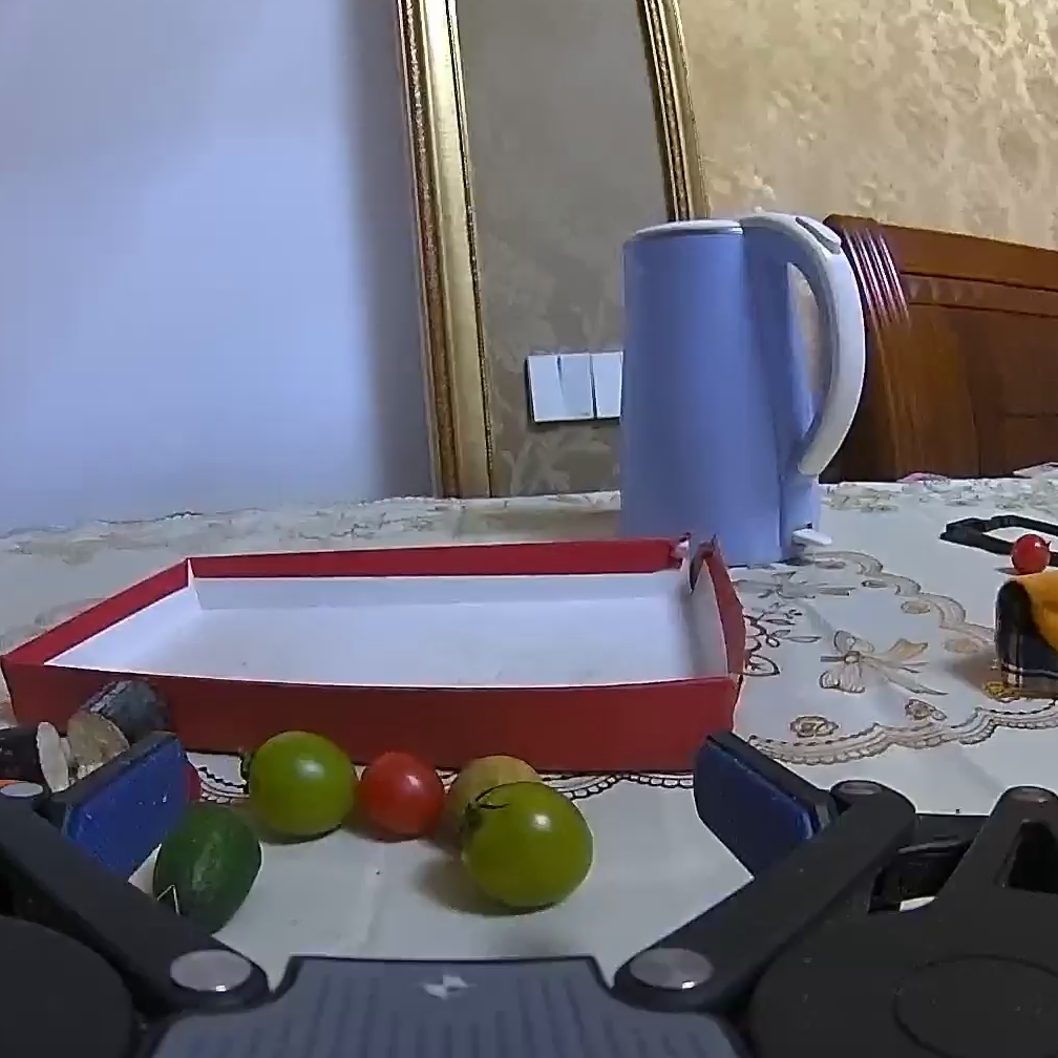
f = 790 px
Operator: What displacement of the green tomato at pixel column 524, row 834, in camera-frame left/right, up/down and forward/back, would make it coincide with the green fruit at pixel column 302, row 782?
Robot: left: 6 centimetres / up: 0 centimetres / forward: 4 centimetres
Operator: Does the green fruit at pixel column 302, row 782 measure over 1 centimetre across?
Robot: yep
Operator: Does the small red tomato at pixel column 401, row 797 stay within the width that fits between gripper fingers opened to 4 centimetres?
Robot: yep
